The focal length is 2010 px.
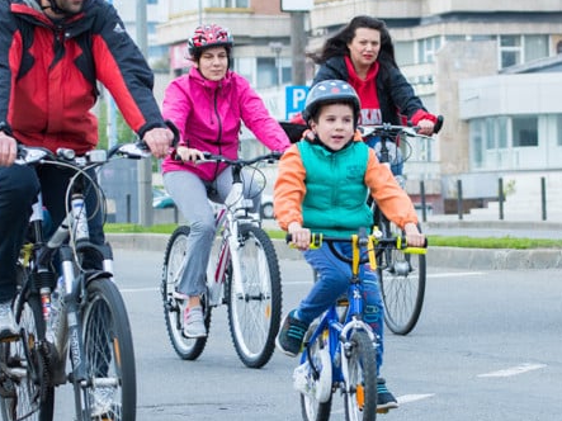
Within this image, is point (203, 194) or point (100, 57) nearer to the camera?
point (100, 57)

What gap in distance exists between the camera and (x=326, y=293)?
821cm

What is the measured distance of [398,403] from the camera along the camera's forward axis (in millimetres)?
9026

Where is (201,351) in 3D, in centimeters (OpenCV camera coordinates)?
(-47, 83, 1183)

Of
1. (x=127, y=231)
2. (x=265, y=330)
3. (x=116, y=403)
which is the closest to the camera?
(x=116, y=403)

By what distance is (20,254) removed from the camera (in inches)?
315

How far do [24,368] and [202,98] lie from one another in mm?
3977

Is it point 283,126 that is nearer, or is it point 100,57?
point 100,57

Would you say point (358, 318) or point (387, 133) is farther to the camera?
point (387, 133)

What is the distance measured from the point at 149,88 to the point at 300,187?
789 millimetres

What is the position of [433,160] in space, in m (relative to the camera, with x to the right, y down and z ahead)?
(5.81, -1.91, 76.75)

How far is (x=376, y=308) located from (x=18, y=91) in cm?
168

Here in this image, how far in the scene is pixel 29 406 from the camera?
315 inches

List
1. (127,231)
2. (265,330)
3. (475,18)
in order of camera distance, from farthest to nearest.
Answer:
(475,18)
(127,231)
(265,330)

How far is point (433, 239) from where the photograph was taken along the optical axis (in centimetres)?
2175

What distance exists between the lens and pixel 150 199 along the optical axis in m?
35.8

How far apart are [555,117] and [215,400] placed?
63675 mm

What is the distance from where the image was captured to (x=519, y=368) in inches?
420

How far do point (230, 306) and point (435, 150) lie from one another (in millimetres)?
65879

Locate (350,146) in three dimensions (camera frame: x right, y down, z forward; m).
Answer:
(0.30, -0.27, 8.56)

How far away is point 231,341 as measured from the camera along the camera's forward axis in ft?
42.3

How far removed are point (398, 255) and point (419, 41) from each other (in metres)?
65.7

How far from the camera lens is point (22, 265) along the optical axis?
26.3 feet
